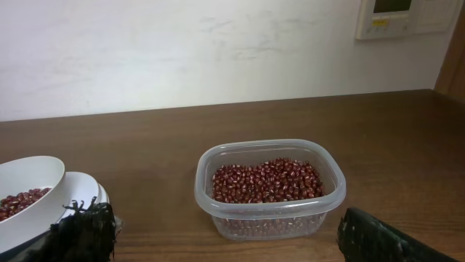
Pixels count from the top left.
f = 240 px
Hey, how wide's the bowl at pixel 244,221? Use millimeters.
156 mm

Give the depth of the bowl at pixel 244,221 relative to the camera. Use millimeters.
242 mm

